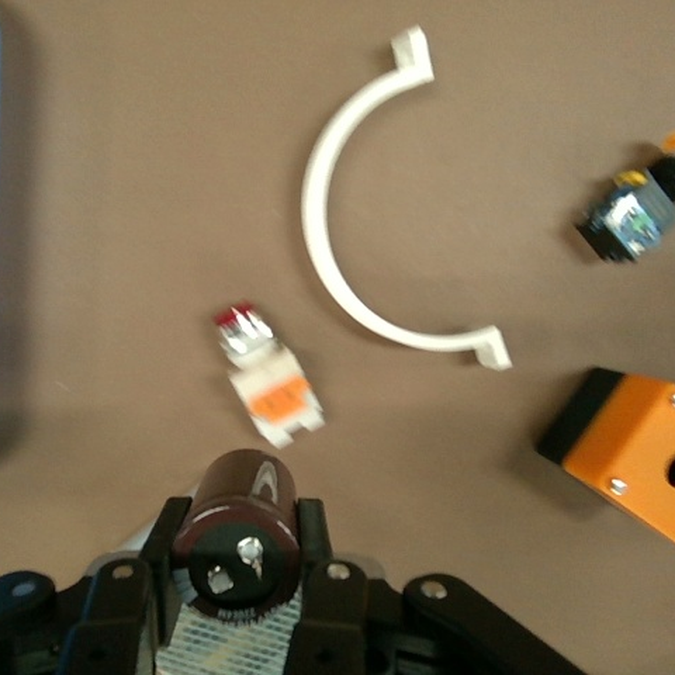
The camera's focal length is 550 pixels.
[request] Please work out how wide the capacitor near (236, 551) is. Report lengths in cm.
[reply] 2.9 centimeters, roughly.
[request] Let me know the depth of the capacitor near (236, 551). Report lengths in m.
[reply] It's roughly 0.129 meters from the lens.
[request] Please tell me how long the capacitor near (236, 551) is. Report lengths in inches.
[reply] About 1.9 inches.
